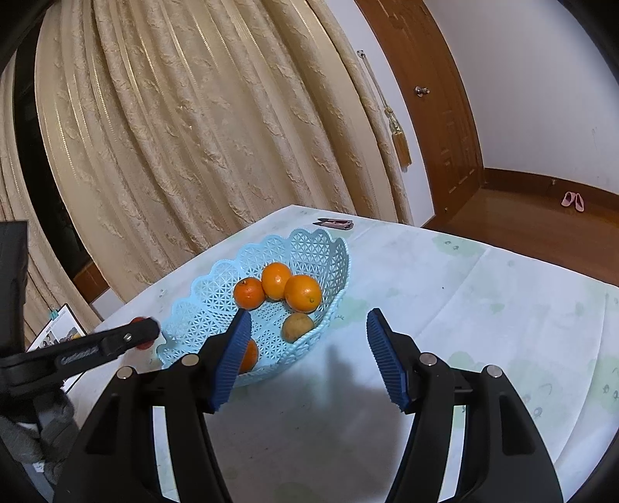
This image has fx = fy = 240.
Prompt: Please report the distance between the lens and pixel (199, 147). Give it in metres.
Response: approximately 0.606 metres

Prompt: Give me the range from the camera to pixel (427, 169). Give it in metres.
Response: approximately 1.273 metres

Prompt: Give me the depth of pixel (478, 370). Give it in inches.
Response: approximately 4.4 inches

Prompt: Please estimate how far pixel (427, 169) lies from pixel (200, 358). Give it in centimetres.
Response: approximately 153.7 centimetres

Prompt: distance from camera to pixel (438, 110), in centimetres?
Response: approximately 123.3 centimetres

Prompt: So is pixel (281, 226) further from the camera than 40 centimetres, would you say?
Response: yes

